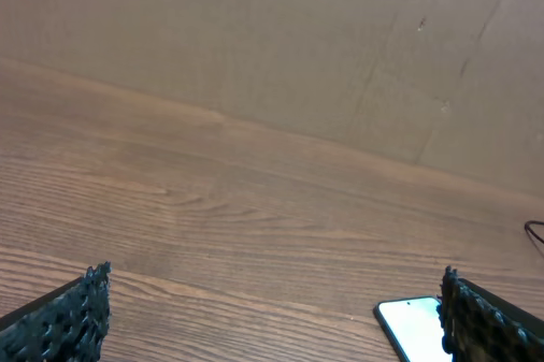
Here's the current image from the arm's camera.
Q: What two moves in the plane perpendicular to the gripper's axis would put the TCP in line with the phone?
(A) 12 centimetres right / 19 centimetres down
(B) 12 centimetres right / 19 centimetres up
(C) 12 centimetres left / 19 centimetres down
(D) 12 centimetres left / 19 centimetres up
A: A
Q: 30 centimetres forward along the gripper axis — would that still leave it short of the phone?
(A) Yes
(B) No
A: B
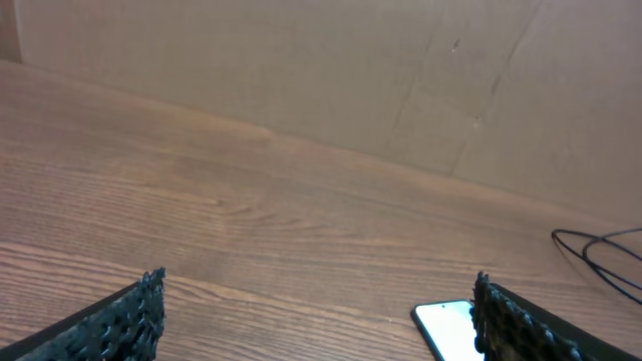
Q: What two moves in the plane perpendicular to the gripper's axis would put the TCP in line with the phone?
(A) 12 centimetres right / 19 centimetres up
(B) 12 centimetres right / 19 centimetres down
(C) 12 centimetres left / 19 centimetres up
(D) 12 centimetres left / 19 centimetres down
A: B
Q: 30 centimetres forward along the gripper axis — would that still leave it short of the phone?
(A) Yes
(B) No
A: B
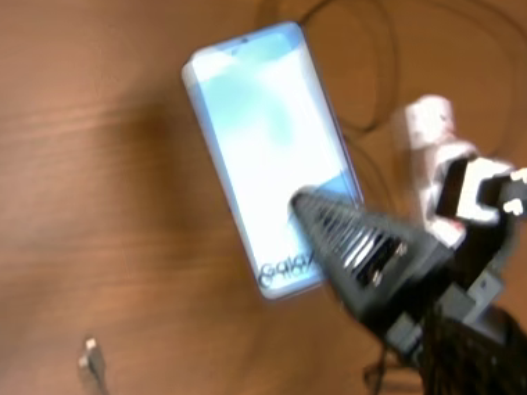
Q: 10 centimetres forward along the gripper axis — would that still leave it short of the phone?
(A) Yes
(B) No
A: A
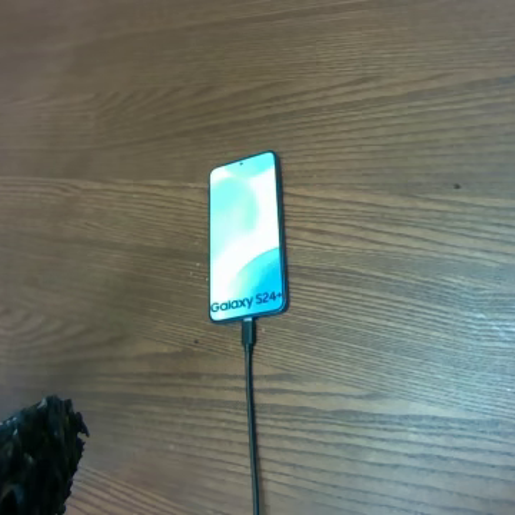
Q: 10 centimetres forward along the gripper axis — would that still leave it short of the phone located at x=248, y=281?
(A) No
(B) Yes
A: B
